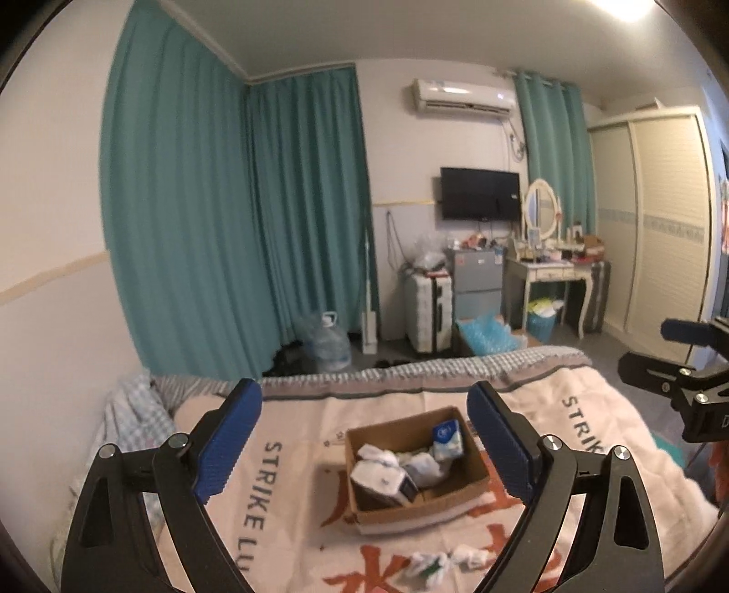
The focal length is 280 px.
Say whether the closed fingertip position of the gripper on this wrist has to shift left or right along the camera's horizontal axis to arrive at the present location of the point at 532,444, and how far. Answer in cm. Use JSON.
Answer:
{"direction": "right", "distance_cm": 5.4}

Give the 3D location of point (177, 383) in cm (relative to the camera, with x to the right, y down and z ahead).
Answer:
(-61.6, 25.8, 77.0)

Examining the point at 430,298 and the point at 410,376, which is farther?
the point at 430,298

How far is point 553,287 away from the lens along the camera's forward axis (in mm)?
2139

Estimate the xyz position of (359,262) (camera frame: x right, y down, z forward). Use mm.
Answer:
(-13, -365, 2307)

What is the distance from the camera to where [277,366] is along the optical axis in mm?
2072

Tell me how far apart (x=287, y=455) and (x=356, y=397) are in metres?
0.235

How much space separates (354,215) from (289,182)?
0.609 m

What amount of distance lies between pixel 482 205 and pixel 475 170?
0.292m

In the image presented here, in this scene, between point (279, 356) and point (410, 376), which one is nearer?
point (410, 376)

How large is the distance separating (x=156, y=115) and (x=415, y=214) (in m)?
1.913

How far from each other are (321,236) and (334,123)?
3.204 feet

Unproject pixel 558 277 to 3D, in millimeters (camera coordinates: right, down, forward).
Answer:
(1553, -226, 1807)

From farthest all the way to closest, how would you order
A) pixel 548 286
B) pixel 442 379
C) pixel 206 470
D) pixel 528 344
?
pixel 548 286, pixel 528 344, pixel 442 379, pixel 206 470

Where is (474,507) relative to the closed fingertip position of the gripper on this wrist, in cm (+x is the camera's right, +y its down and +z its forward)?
(19.3, 30.7, 23.0)

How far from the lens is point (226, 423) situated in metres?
0.083

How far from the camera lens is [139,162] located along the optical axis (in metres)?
0.746

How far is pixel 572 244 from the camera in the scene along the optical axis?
6.206 ft

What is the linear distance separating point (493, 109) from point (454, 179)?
78.6cm

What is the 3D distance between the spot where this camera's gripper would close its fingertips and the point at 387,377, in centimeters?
65.3

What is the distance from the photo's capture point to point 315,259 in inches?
89.84

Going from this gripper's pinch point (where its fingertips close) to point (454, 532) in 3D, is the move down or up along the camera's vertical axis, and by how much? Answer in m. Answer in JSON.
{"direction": "down", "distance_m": 0.340}

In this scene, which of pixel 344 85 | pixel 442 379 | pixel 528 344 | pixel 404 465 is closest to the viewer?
pixel 404 465

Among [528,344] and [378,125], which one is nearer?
[528,344]

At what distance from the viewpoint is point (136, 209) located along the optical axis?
30.54 inches

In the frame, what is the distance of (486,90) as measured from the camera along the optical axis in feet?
5.272

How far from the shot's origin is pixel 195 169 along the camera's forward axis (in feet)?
3.887
